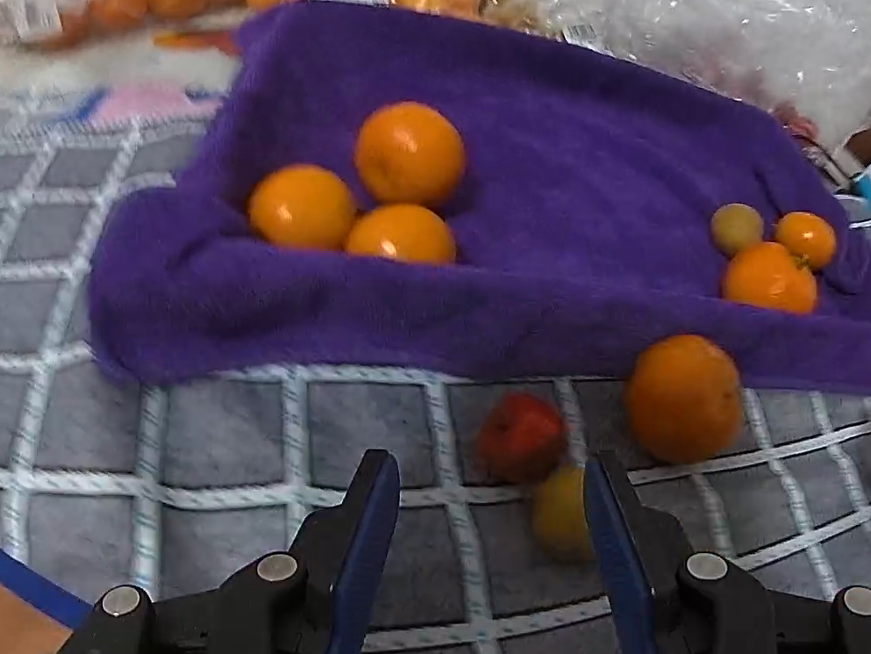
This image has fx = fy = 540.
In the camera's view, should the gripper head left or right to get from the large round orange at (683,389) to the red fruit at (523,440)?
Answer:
left
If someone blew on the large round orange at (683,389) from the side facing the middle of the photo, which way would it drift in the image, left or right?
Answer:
right
